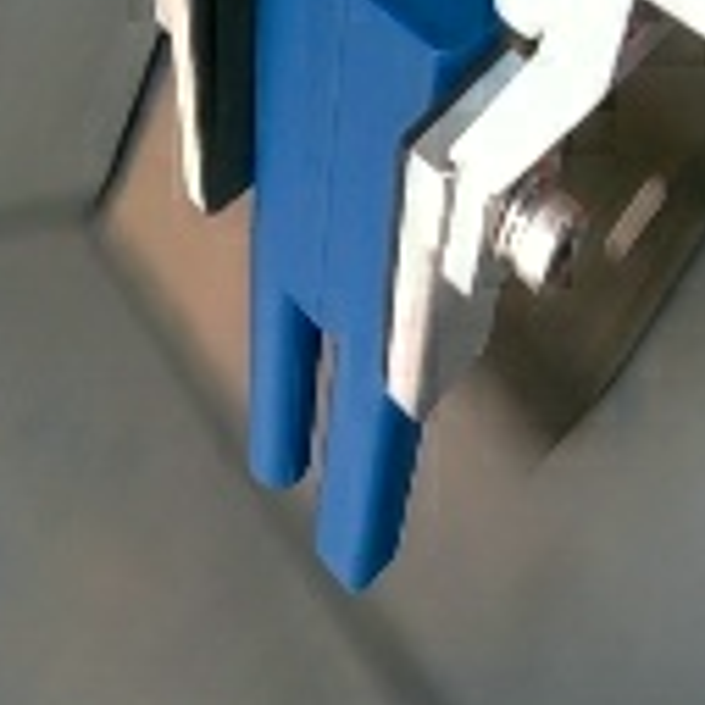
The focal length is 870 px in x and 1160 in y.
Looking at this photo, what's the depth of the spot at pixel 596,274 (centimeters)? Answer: 36.6 cm
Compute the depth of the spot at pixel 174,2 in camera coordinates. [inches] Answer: 5.1 in
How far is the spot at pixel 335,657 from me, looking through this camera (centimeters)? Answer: 42.7 cm
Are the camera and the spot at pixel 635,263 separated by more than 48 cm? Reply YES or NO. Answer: NO
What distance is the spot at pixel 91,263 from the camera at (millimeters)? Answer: 531 mm
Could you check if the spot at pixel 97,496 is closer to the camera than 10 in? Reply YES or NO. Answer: NO
